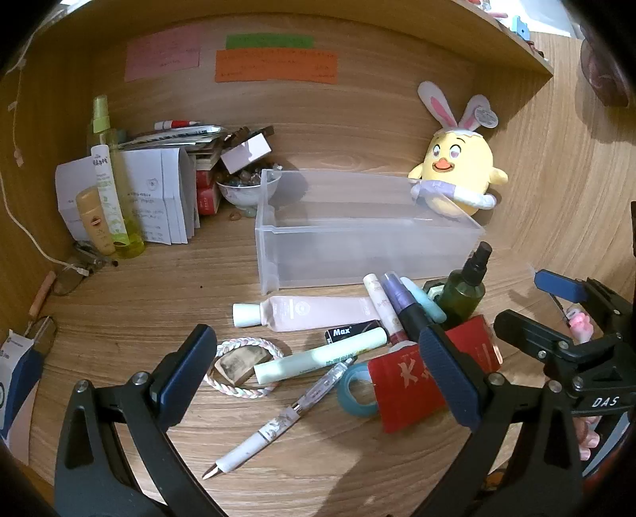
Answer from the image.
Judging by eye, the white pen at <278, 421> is 0.134 meters from the camera.
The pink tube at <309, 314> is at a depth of 0.214 meters.
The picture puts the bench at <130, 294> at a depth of 0.216 meters.
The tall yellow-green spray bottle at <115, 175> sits 0.211 meters from the camera.
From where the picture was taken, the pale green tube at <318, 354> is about 0.171 meters away.
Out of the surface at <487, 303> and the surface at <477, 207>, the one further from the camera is the surface at <477, 207>.
